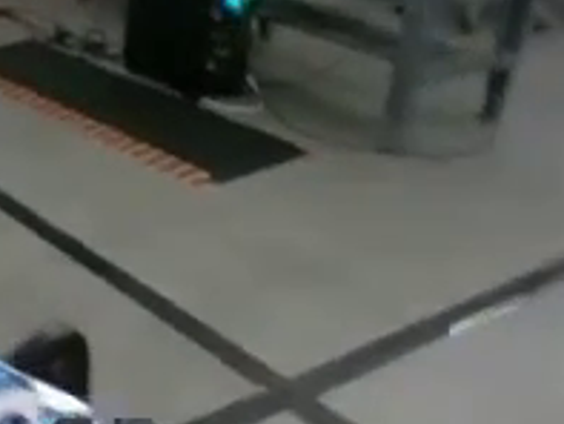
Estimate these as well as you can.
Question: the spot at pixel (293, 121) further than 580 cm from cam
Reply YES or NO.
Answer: NO.

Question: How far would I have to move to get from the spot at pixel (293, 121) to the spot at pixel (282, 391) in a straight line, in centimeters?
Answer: Approximately 155.9 cm.

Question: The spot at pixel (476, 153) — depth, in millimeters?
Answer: The camera is 3272 mm from the spot at pixel (476, 153).

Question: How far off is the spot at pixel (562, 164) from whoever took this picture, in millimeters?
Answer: Close to 3242 mm.

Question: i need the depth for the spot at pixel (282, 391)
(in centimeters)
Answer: I'd say 193.3 cm.

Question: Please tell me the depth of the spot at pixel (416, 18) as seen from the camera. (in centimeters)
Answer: 321.1 cm, roughly.

